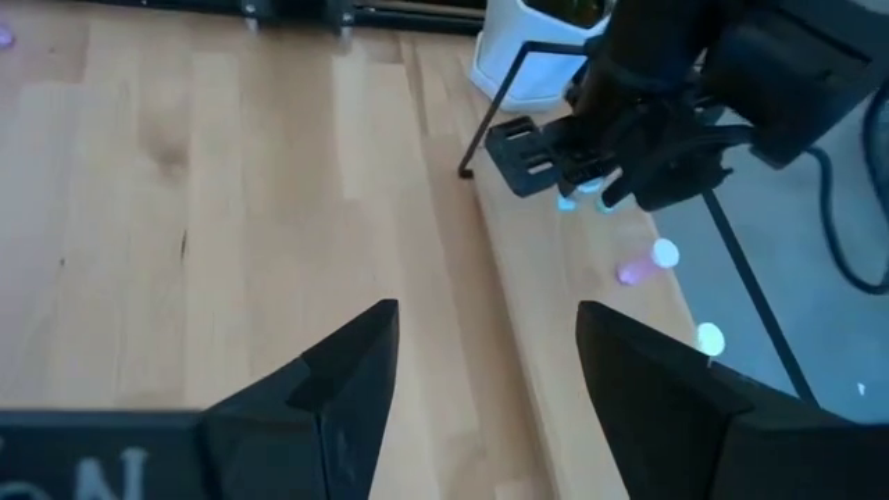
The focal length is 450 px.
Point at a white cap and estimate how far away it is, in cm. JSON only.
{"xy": [664, 252], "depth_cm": 40.4}
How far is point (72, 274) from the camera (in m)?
0.363
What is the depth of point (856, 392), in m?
1.649
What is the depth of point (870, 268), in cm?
196.4
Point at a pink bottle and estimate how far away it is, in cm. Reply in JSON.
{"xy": [636, 270], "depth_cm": 43.2}
